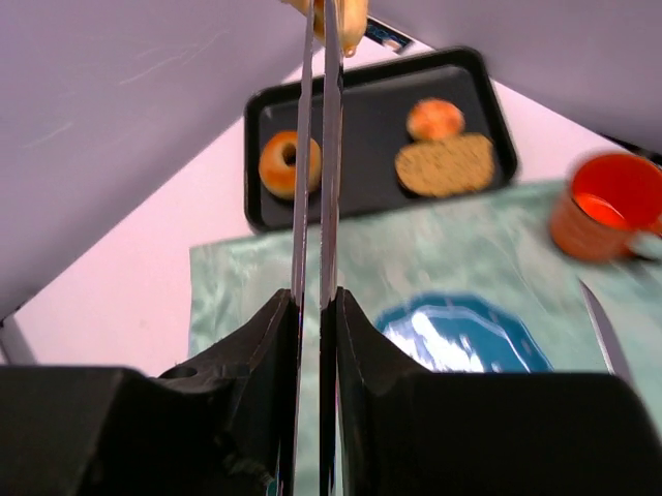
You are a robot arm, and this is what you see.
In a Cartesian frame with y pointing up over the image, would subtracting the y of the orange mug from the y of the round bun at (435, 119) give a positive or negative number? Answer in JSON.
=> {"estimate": "positive"}
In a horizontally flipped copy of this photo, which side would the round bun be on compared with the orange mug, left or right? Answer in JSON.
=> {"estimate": "right"}
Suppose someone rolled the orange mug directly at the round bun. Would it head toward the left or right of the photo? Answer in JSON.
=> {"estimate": "left"}
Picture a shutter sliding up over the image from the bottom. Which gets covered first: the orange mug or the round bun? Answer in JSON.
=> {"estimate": "the orange mug"}
